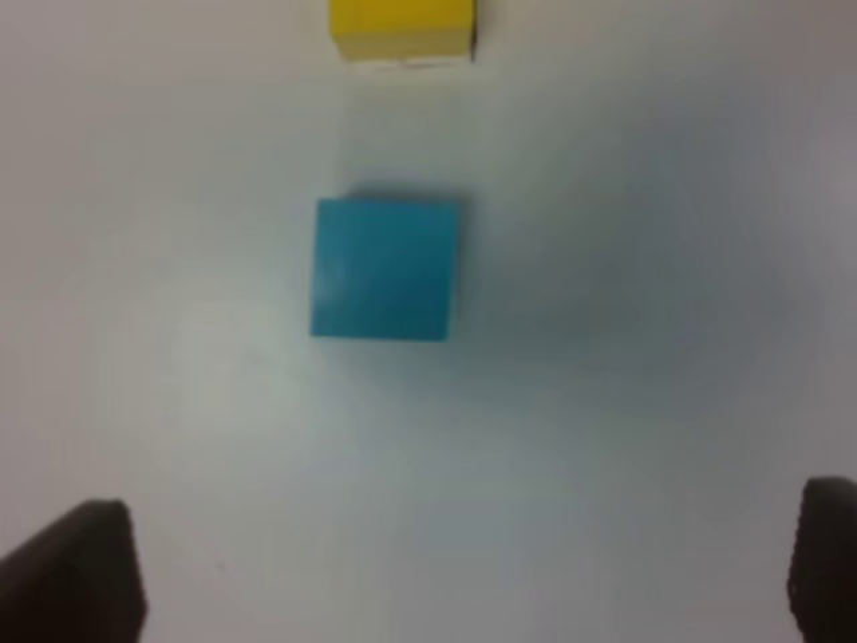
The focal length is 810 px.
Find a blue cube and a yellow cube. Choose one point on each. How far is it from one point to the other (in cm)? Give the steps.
Blue cube: at (384, 268), depth: about 23.6 cm
Yellow cube: at (403, 27), depth: about 23.2 cm
Gap in the image plane: about 6.8 cm
Depth gap = 23.6 - 23.2 = 0.4 cm
Distance = sqrt(gap in the image plane^2 + depth gap^2) = sqrt(6.8^2 + 0.4^2) = 6.8 cm
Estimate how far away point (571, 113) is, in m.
0.274
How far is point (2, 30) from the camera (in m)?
0.270
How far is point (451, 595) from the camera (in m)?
0.286
